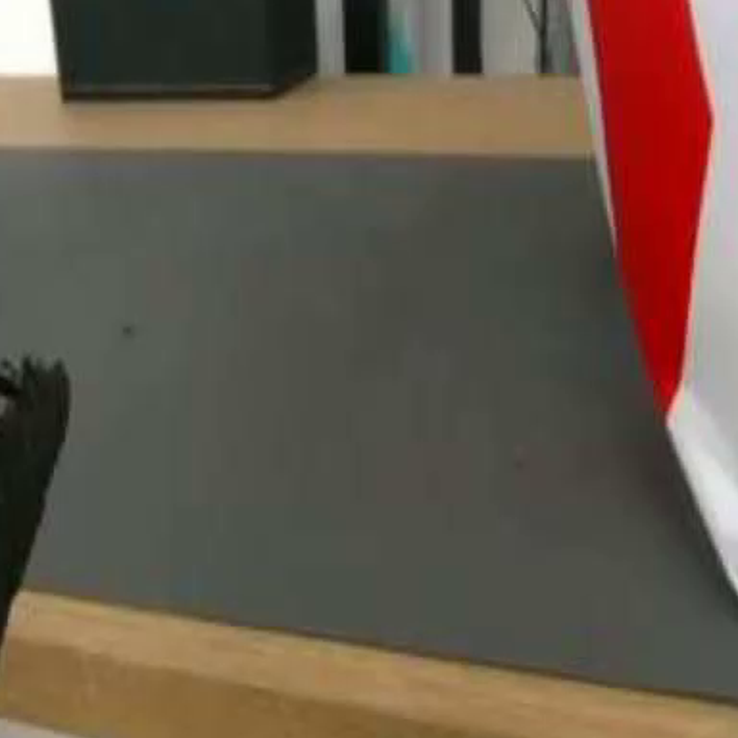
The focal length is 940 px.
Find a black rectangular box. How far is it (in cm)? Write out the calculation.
Location: (162, 18)
Edges: (53, 27), (314, 12)
Span in pixels = sqrt((314 - 53)^2 + (27 - 12)^2) = 261 px
True span ≈ 22.6 cm
Distance from the camera = focal length * true span / span in pixels = 940 * 22.6 / 261 = 81.4 cm
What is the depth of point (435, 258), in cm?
48.5
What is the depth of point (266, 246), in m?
0.497
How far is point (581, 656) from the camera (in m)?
0.243
